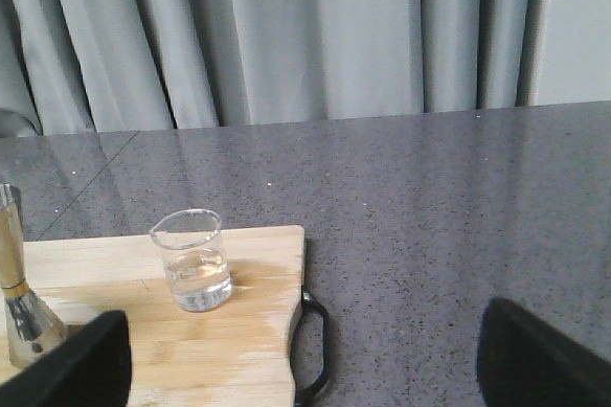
Along where the gripper points, the separation between its tips and the black handle at (315, 353) is 0.191 metres.
Along where the gripper points, the separation between its tips and the jigger at (13, 275) is 0.188 metres.
Centering the tool tip on the black handle at (315, 353) calls for a sideways translation of 0.007 metres to the right.
With the gripper as reference, the jigger at (13, 275) sits to the left.
For the arm to point straight at the black handle at (315, 353), its up/down shift in the gripper's own frame is 0.148 metres down.
